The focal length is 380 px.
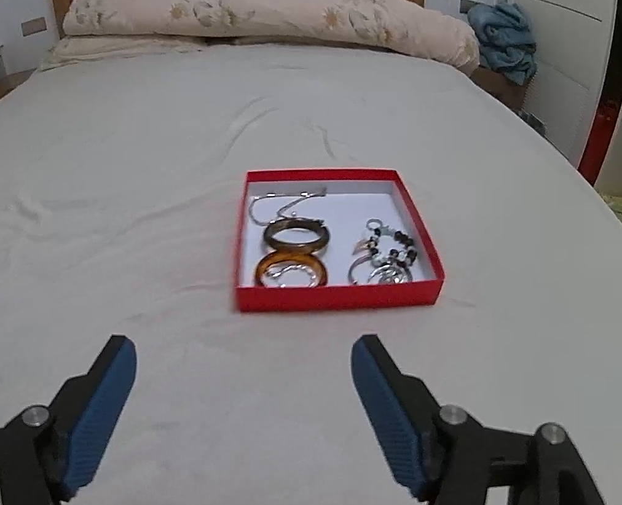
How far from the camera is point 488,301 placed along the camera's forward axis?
15.29 inches

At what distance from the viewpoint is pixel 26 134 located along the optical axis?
2.186ft

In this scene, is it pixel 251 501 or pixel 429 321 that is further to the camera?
pixel 429 321

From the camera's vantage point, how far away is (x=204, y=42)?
1.23m

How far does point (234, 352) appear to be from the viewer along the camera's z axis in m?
0.33

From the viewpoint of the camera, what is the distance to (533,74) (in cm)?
139.6

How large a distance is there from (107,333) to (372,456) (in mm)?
266

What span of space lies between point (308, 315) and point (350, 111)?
540 millimetres

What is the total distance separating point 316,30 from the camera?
45.81 inches

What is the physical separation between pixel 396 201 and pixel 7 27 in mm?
2252

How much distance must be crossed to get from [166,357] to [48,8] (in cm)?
206.5

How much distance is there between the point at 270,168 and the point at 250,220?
13.5 cm

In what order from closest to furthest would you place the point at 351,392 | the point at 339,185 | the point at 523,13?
the point at 351,392, the point at 339,185, the point at 523,13

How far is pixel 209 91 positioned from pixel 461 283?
28.62 inches

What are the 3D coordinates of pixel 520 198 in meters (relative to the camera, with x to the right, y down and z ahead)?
(0.355, -0.085, 0.557)

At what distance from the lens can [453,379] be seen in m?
0.32

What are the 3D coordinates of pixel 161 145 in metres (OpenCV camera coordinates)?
(-0.259, -0.189, 0.610)

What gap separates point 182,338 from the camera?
0.33 m

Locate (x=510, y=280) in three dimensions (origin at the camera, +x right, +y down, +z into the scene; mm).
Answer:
(246, 35, 415)

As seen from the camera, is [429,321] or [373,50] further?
[373,50]

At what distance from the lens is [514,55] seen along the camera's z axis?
4.439 ft

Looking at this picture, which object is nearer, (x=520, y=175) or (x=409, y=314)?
(x=409, y=314)

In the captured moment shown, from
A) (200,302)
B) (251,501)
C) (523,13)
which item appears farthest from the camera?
(523,13)
